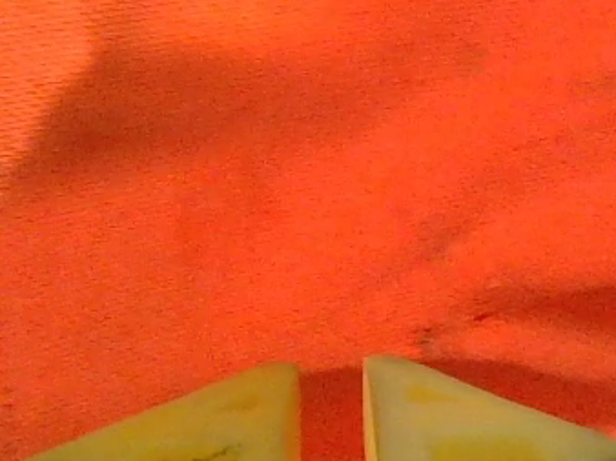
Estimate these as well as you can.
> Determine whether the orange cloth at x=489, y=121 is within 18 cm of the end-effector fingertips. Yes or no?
yes
